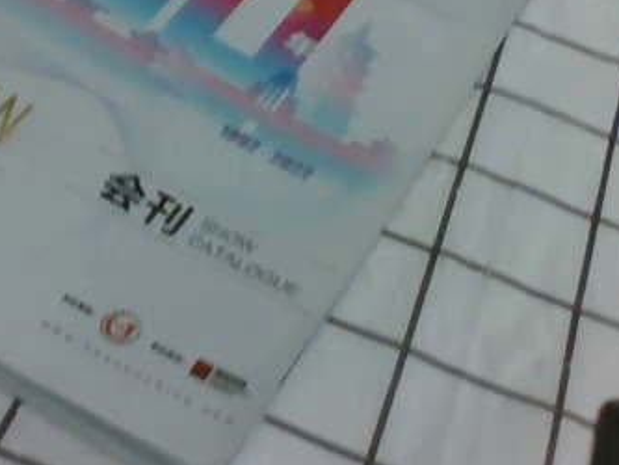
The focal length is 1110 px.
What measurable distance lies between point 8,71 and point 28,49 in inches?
0.48

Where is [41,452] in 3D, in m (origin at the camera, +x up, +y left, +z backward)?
(-0.059, 0.071, -0.297)

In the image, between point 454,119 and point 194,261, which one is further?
point 454,119

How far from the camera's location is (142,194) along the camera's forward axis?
337 millimetres

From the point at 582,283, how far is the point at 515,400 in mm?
54

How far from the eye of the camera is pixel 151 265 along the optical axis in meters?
0.322

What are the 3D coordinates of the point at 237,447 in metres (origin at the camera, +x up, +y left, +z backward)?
(-0.056, 0.019, -0.294)

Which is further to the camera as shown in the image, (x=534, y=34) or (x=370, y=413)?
(x=534, y=34)

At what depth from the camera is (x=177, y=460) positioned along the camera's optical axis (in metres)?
0.289

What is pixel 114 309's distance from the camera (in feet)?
1.020

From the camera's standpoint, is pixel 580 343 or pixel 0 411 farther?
pixel 580 343

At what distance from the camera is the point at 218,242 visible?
333 mm

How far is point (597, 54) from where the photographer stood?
439 millimetres

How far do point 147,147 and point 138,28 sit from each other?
0.052m

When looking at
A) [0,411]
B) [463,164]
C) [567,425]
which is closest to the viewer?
[0,411]

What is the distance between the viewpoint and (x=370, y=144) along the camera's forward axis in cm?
37.3

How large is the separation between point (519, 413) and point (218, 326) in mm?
95

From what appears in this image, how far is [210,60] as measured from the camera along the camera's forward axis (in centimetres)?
37.6

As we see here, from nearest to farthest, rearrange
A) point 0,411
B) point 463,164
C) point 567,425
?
point 0,411 < point 567,425 < point 463,164

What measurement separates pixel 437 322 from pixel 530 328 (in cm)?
3.0

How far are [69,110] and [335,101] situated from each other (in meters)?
0.090

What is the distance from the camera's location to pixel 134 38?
1.224ft

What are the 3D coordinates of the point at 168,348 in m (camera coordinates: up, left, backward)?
(-0.032, 0.039, -0.308)
